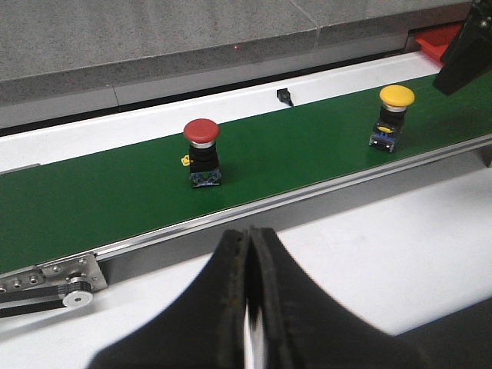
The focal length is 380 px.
Do you know how wide the yellow button seen at (395, 95) is?
[A] 4 centimetres
[B] 6 centimetres
Answer: [A]
